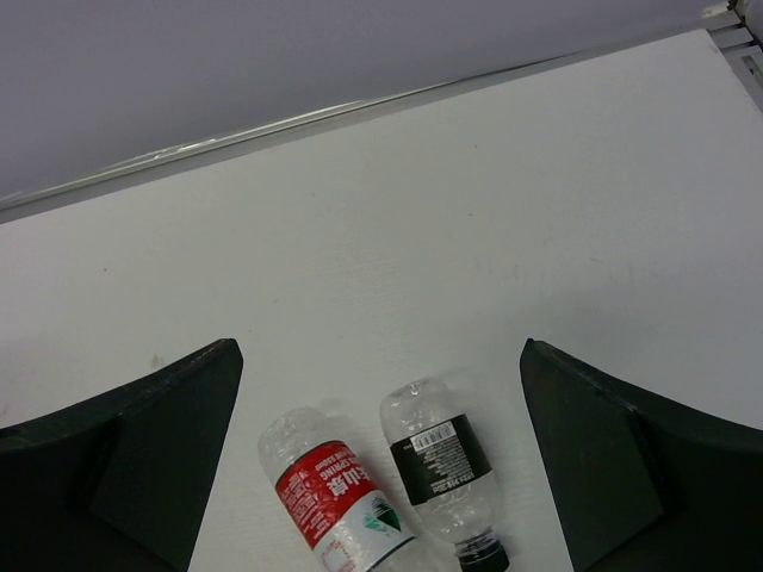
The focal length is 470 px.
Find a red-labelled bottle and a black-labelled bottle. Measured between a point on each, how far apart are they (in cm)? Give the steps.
Red-labelled bottle: at (341, 502), depth ≈ 31.4 cm
Black-labelled bottle: at (439, 459), depth ≈ 31.1 cm
Offset across the image ≈ 7.2 cm
Depth offset = 31.4 - 31.1 = 0.3 cm
Distance = sqrt(offset across the image^2 + depth offset^2) = sqrt(7.2^2 + 0.3^2) = 7.2 cm
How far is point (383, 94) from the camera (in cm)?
56.4
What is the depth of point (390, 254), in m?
0.46
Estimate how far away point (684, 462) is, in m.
0.07
